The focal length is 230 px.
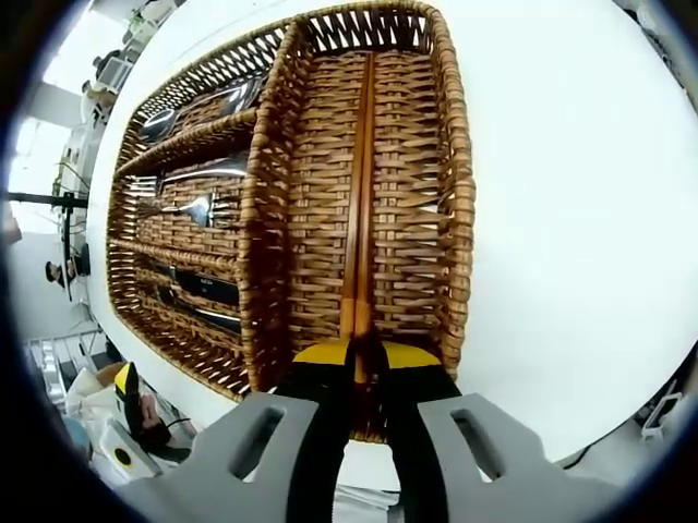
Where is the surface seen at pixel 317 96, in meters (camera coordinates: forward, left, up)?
(0.133, 0.030, 0.100)

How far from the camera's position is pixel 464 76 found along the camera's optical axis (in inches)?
4.86

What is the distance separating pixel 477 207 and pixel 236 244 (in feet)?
0.53

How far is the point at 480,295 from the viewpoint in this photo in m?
0.12

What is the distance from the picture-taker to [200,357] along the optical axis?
0.415 feet

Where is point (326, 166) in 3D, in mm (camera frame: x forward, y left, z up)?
(133, 22, 46)

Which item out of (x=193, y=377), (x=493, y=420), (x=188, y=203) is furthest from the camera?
(x=188, y=203)

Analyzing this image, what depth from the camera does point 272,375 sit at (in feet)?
0.36

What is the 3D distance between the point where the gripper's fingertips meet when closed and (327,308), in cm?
3.6

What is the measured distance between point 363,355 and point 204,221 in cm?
14.8

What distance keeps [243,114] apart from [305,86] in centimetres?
5.5

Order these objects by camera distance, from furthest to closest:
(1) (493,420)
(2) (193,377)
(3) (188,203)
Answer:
(3) (188,203) > (2) (193,377) > (1) (493,420)

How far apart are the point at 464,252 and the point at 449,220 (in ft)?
0.12

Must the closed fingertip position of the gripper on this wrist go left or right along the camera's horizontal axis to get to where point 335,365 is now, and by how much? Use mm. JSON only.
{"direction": "left", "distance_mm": 22}

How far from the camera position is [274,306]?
0.392 feet

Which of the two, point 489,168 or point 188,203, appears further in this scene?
point 188,203

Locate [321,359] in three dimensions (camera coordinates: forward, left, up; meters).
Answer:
(0.089, 0.018, -0.050)

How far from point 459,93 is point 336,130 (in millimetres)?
81

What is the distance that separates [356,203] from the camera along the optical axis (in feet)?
0.42

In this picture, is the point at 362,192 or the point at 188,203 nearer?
the point at 362,192

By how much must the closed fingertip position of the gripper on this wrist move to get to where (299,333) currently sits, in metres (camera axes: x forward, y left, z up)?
(0.008, 0.052, -0.003)

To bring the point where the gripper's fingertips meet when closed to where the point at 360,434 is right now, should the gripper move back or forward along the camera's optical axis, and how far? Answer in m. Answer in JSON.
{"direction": "back", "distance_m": 0.045}

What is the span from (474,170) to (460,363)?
0.401 ft

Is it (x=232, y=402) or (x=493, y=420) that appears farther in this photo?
(x=232, y=402)

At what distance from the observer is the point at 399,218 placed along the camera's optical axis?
12.6cm

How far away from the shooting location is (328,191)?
13.3cm

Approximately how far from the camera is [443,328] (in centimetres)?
8.9
